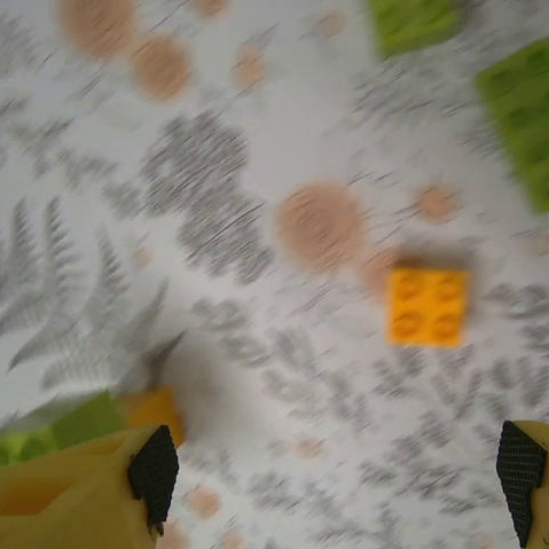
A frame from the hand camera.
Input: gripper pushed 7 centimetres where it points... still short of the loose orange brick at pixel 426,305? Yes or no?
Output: Yes
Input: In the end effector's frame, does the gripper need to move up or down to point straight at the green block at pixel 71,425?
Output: Shift down.
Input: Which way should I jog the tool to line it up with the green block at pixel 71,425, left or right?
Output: For the green block at pixel 71,425, it's left.
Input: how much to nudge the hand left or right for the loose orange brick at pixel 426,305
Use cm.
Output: Estimate: 3.9 centimetres to the right.
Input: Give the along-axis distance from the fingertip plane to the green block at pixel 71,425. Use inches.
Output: Around 2.4 inches forward.
